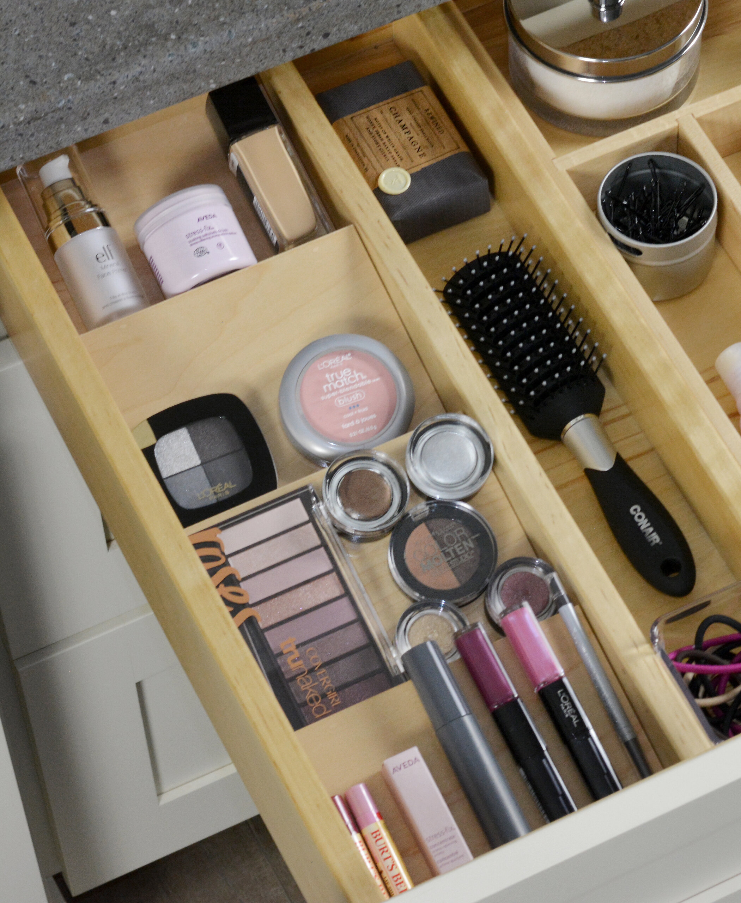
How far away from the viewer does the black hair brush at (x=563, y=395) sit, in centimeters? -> 80.6 cm.
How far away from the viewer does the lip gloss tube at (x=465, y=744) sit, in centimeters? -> 70.3 cm.
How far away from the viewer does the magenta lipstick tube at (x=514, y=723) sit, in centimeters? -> 71.9 cm.
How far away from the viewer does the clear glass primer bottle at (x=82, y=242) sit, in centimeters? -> 83.7 cm.
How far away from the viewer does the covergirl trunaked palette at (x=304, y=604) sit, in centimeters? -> 77.5 cm.
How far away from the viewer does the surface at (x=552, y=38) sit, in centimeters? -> 84.9 cm.
